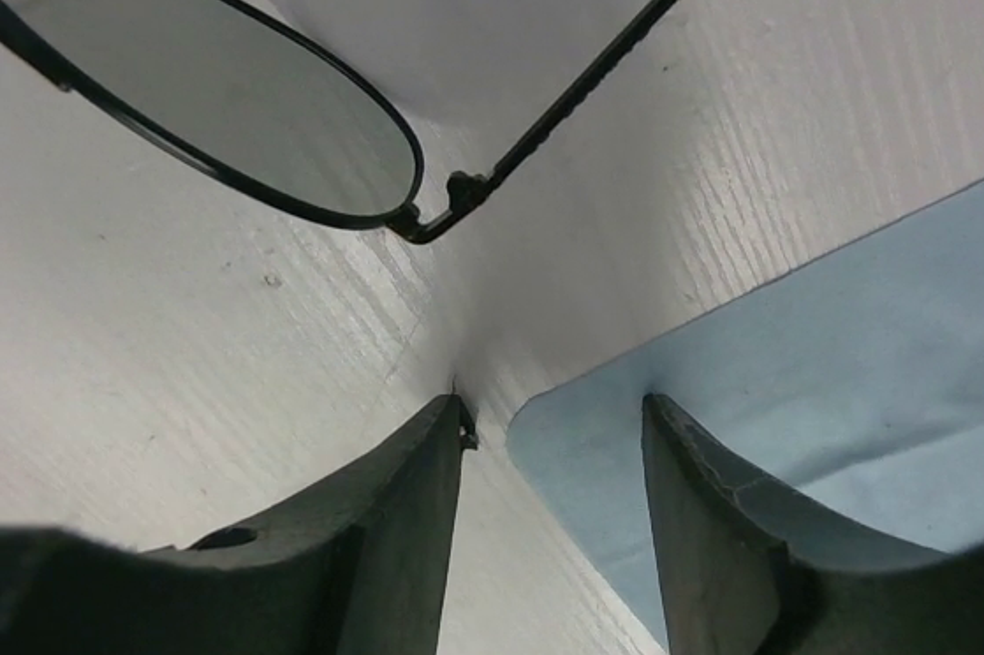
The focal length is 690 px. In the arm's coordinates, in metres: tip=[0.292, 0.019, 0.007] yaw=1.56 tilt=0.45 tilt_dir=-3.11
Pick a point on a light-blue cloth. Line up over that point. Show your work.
Light-blue cloth: at (925, 379)
Where the gripper would land: (551, 403)
Error right in the image: about 0.081 m
Error up in the image: about 0.007 m
Image right, in the arm's axes = (cos(yaw), sin(yaw)) = (cos(1.56), sin(1.56)) = (0.011, 1.000)
Image up, in the arm's axes = (-sin(yaw), cos(yaw)) = (-1.000, 0.011)
Move = error right * image right + error up * image up = 0.081 * (0.011, 1.000) + 0.007 * (-1.000, 0.011) = (-0.006, 0.081) m
Goal = tip + move = (0.292, 0.019) + (-0.006, 0.081) = (0.286, 0.100) m
Distance to move = sqrt((-0.006)^2 + 0.081^2) = 0.081 m
Lined up to begin with (within 0.02 m)? 0.081 >= 0.02, so no
